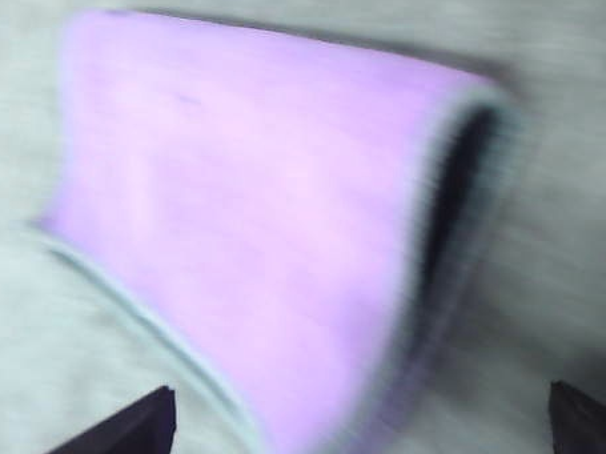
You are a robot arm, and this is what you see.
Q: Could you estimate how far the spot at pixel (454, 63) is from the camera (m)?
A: The spot at pixel (454, 63) is at a depth of 0.155 meters.
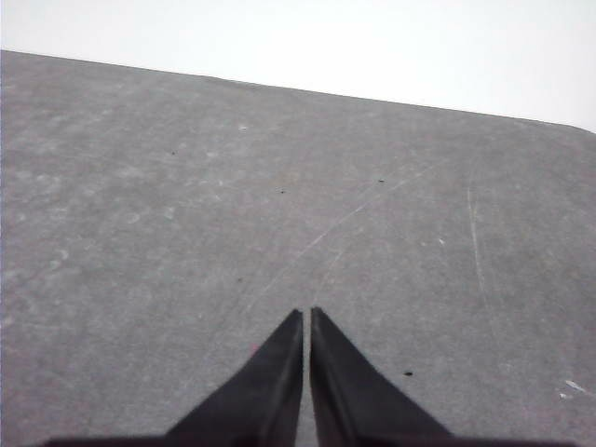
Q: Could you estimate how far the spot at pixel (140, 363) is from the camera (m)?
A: The spot at pixel (140, 363) is at a depth of 0.234 meters.
